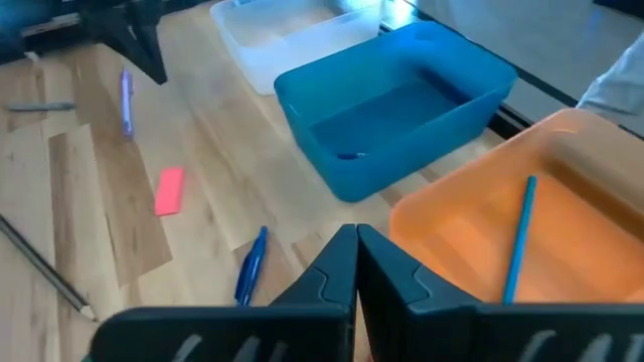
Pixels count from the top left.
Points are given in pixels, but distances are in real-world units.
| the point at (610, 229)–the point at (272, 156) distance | 29.1 cm. |
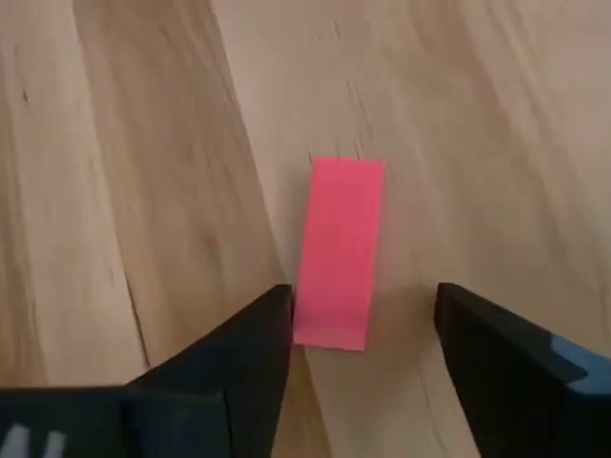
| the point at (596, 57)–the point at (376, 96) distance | 5.8 cm. |
